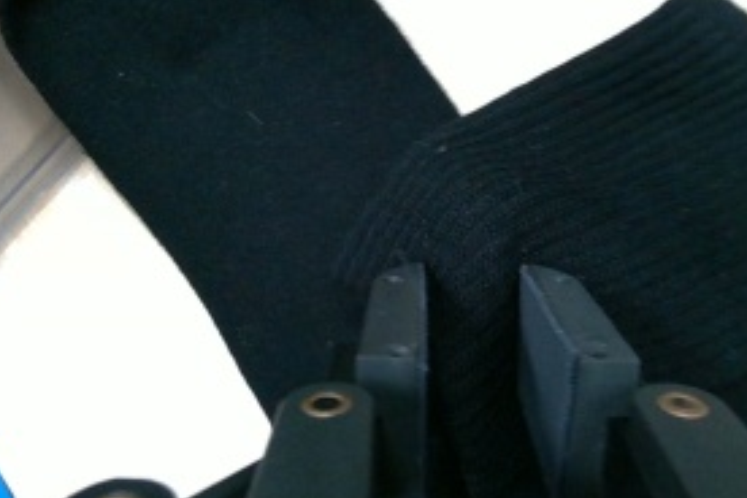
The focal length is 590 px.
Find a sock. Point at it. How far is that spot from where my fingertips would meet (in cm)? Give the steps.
Where the fingertips would meet: pixel (467, 312), depth: about 11.2 cm
Sock: pixel (225, 69), depth: about 14.8 cm
Forward = object depth - fingertip depth = 14.8 - 11.2 = 3.6 cm
Right of the fingertips: about -5.8 cm
Down from the fingertips: about -5.9 cm
Distance = sqrt(forward^2 + right^2 + down^2) = sqrt(3.6^2 + (-5.8)^2 + (-5.9)^2) = 9.0 cm
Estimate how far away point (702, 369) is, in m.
0.104
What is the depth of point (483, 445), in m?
0.112
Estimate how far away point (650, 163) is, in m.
0.117
